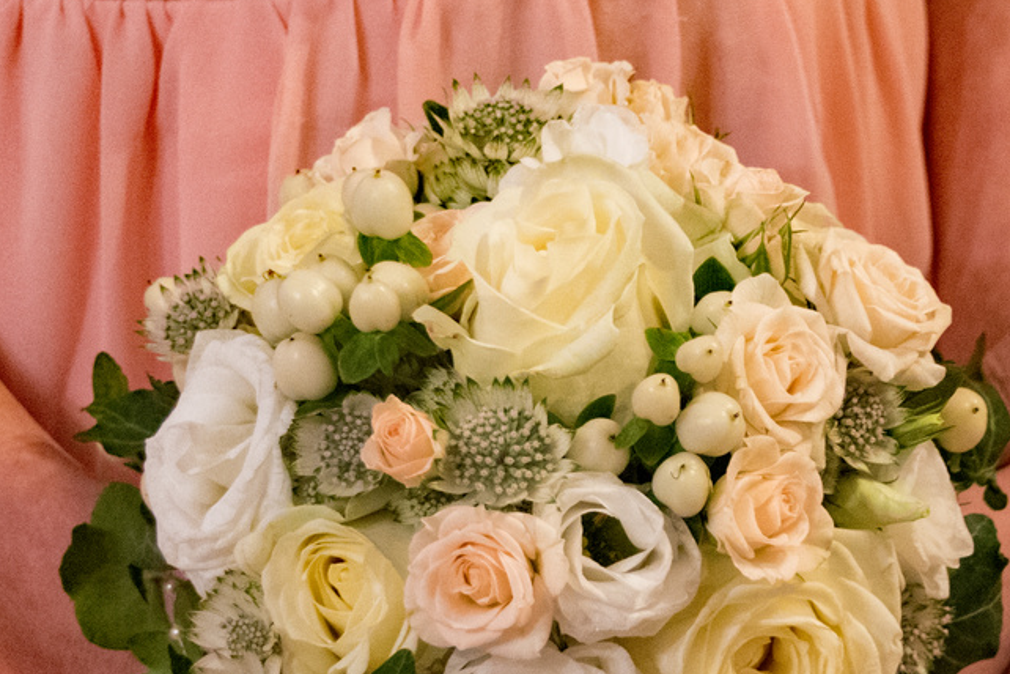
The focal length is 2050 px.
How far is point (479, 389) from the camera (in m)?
0.49
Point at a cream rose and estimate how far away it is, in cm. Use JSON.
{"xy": [771, 671], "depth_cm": 49.8}
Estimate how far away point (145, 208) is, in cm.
67.0
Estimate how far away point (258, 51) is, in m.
0.65
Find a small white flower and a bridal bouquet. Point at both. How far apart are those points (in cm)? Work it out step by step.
Small white flower: at (217, 455), depth ≈ 49.9 cm
Bridal bouquet: at (548, 517), depth ≈ 46.8 cm
Difference across the image ≈ 8.4 cm
Depth difference = 49.9 − 46.8 = 3.1 cm
Straight-line distance = √(difference across the image² + depth difference²) = √(8.4² + 3.1²) = 9.0 cm
